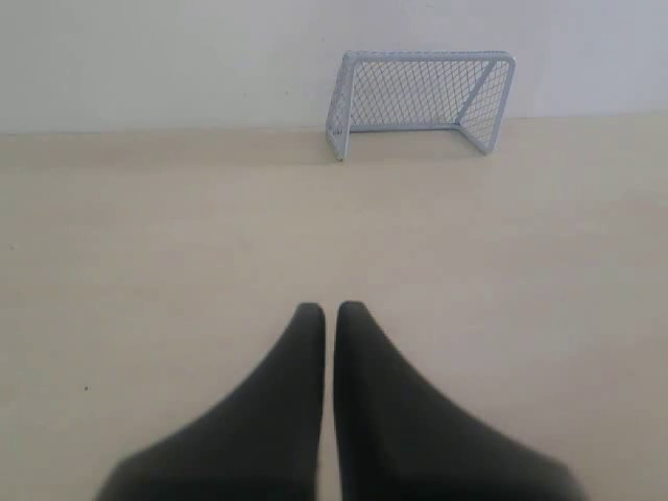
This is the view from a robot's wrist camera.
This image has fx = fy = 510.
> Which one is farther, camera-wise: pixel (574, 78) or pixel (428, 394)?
pixel (574, 78)
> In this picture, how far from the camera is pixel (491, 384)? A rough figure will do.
about 34 centimeters
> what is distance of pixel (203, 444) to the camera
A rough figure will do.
about 6 centimeters
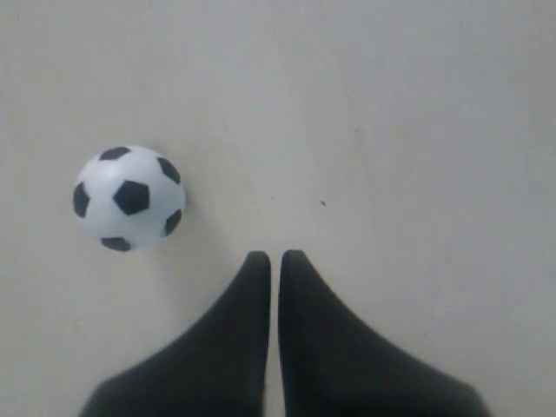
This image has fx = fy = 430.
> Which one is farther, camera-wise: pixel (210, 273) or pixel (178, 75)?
pixel (210, 273)
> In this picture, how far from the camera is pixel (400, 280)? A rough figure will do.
about 15 centimeters
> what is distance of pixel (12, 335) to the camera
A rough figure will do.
about 22 centimeters
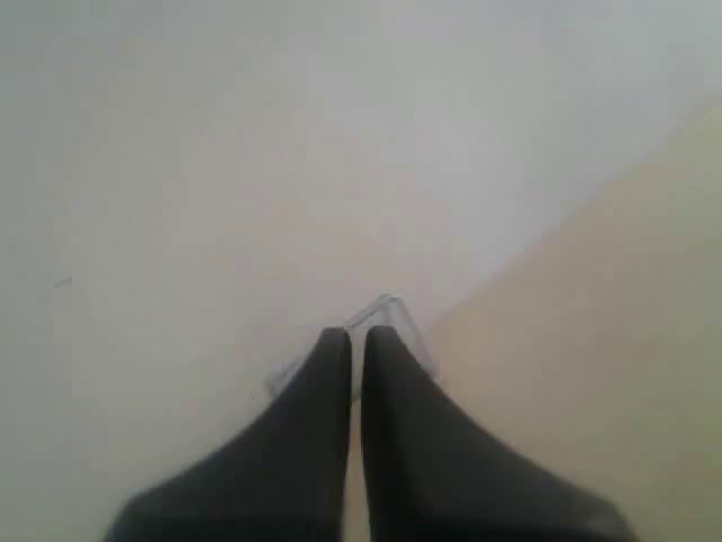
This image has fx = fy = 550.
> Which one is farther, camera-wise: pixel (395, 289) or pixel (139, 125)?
pixel (395, 289)
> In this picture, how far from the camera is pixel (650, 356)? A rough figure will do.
about 58 centimeters
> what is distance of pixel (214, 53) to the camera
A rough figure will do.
about 68 centimeters
